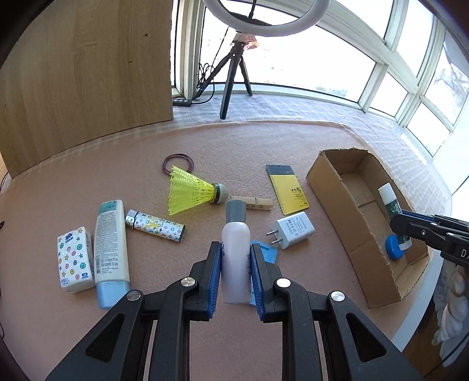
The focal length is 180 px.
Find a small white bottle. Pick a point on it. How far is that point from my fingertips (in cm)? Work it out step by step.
Where the fingertips would meet: at (235, 247), depth ≈ 13.1 cm
Small white bottle: at (235, 233), depth ≈ 11.5 cm
Ahead = object depth - fingertip depth = 11.5 - 13.1 = -1.6 cm
Right of the fingertips ≈ 0.0 cm
Down from the fingertips ≈ -1.3 cm
Straight-line distance = √(ahead² + right² + down²) = √((-1.6)² + 0.0² + (-1.3)²) = 2.1 cm
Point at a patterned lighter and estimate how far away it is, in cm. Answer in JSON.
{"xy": [166, 229], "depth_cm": 20.6}
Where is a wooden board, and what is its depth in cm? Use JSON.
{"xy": [108, 85], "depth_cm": 24.1}
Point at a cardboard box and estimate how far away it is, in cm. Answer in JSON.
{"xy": [333, 173], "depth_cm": 23.1}
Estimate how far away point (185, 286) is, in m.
0.08
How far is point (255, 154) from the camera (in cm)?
32.3
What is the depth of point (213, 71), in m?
0.36
